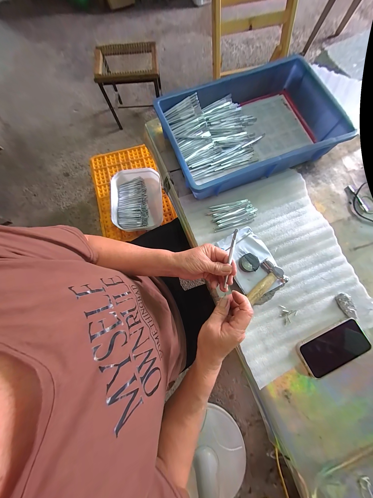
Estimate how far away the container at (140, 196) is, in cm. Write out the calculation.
Opposite edges: (136, 168), (136, 231)
Real size ≈ 28.0 cm
Size in the image = 231 − 168 = 63 px
Focal length ≈ 160 px
Distance from the camera = focal length × real size ÷ size in the image = 160 × 28.0 ÷ 63 = 71.1 cm
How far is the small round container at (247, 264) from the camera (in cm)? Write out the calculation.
Opposite edges: (238, 262), (259, 263)
Real size ≈ 4.7 cm
Size in the image = √((259 − 238)² + (263 − 262)²) = 21 px
Distance from the camera = focal length × real size ÷ size in the image = 160 × 4.7 ÷ 21 = 35.8 cm
